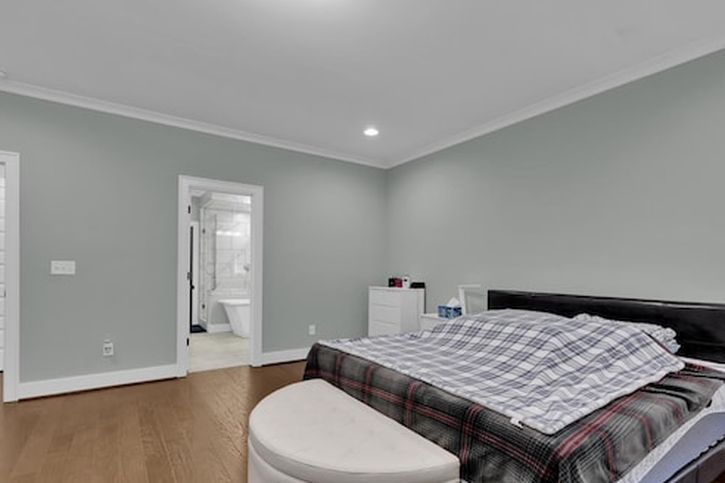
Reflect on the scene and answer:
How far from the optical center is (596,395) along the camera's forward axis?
1667mm

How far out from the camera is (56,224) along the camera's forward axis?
3.49 metres

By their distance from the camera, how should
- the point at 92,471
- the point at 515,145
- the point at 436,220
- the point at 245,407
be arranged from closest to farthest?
1. the point at 92,471
2. the point at 245,407
3. the point at 515,145
4. the point at 436,220

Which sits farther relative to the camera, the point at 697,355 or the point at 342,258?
the point at 342,258

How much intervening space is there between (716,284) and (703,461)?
1.23 m

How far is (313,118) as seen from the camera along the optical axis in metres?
3.97

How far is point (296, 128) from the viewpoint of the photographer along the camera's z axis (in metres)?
4.27

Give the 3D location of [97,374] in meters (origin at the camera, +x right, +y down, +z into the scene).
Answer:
(-2.44, 1.24, 3.57)

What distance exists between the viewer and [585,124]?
3.23 m

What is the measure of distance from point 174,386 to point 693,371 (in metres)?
4.03

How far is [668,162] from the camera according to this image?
273 cm

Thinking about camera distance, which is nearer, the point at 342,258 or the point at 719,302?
the point at 719,302

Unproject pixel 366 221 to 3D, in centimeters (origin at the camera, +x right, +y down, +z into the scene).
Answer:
(6, -25, 533)

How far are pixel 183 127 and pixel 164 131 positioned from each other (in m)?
0.19

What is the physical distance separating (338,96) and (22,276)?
3.07 meters

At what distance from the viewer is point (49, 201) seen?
3.48 meters

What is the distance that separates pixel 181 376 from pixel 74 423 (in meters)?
1.18

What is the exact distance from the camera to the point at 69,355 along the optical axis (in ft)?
11.4

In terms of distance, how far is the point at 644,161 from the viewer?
2854mm

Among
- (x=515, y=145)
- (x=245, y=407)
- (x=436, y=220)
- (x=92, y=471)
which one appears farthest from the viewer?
(x=436, y=220)

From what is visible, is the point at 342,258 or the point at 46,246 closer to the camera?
the point at 46,246

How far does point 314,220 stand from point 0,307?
11.4 ft

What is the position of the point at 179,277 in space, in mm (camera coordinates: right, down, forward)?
(-1866, 381, 3996)
